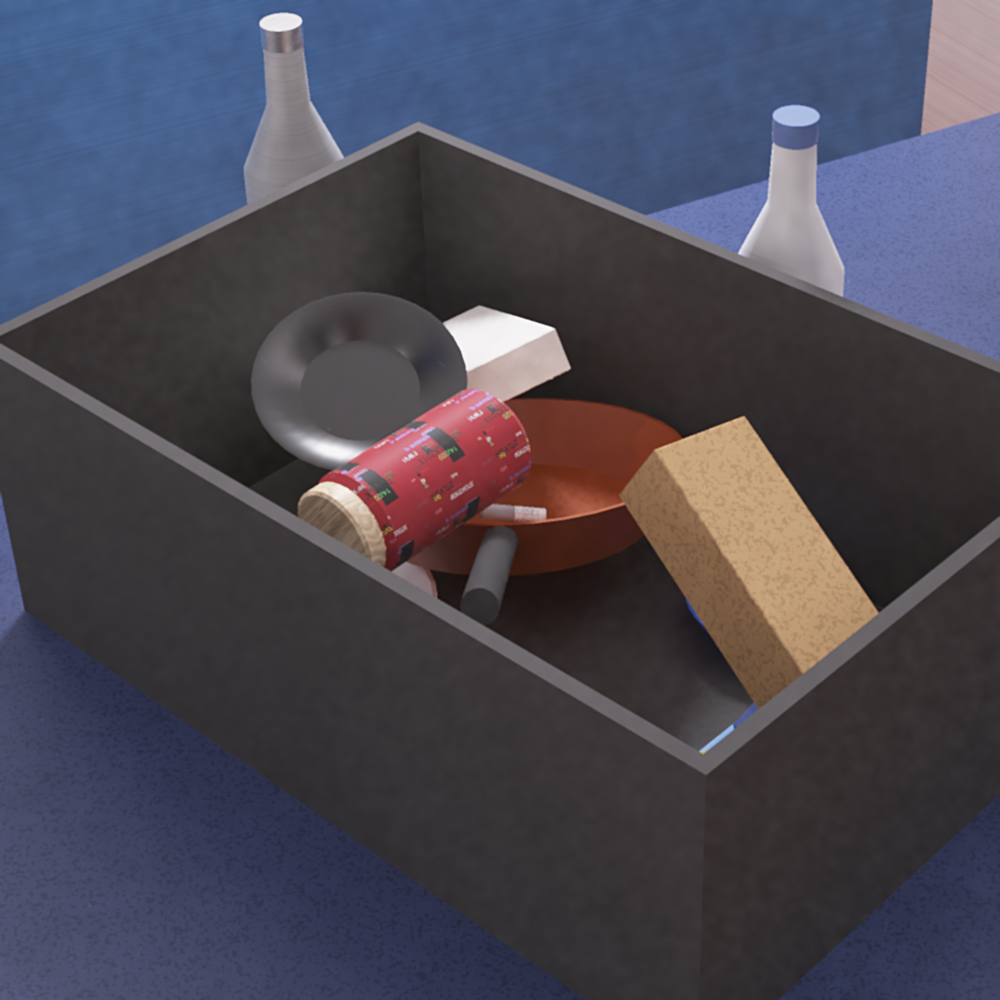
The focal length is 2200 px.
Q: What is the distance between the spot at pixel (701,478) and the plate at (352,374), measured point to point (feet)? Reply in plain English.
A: approx 1.0 ft
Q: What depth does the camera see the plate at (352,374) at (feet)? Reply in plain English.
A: Depth: 4.8 ft.
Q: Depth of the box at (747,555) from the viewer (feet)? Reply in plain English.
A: That's 4.1 ft.
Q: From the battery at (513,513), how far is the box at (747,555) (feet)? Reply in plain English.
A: ~0.8 ft
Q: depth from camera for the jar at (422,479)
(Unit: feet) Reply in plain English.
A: The jar at (422,479) sits about 4.3 ft away.
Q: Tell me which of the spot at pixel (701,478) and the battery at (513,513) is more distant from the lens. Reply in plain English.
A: The battery at (513,513), by depth.
